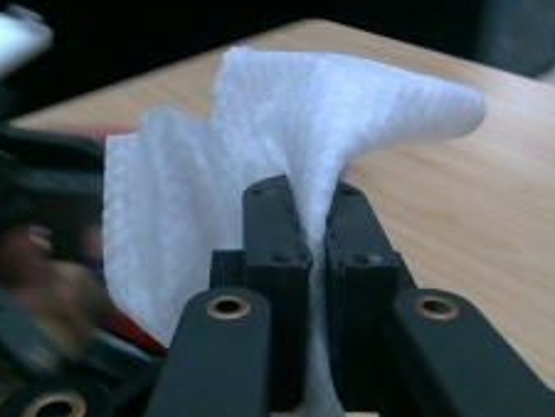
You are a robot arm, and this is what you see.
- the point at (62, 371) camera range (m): 0.15
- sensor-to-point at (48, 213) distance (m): 0.19
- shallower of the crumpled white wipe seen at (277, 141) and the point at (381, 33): crumpled white wipe seen at (277, 141)
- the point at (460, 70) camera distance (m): 0.57
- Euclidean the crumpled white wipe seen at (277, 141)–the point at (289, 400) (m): 0.06
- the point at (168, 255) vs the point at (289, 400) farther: point at (168, 255)
